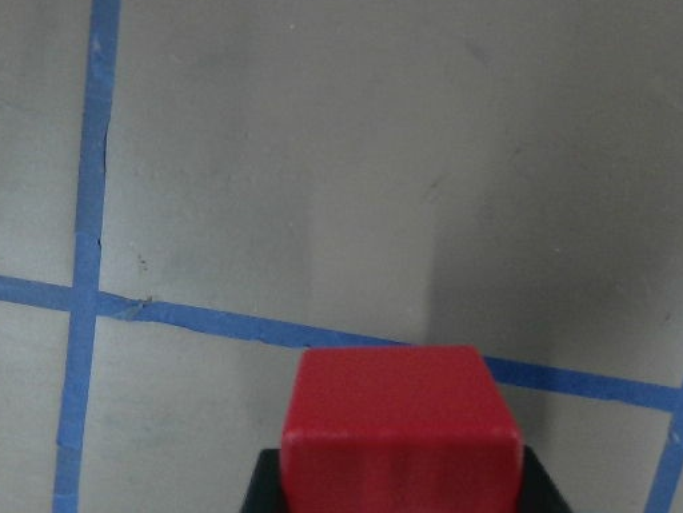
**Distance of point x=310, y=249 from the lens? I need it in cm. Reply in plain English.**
Along the camera's viewing axis, point x=310, y=249 is 23.1 centimetres out.

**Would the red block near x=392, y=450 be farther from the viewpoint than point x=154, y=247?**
No

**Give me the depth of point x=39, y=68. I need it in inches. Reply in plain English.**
Point x=39, y=68 is at a depth of 8.7 inches.

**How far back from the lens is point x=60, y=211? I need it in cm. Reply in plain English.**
The camera is separated from point x=60, y=211 by 23.1 centimetres.

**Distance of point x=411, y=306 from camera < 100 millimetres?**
No

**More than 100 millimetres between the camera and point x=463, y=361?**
Yes

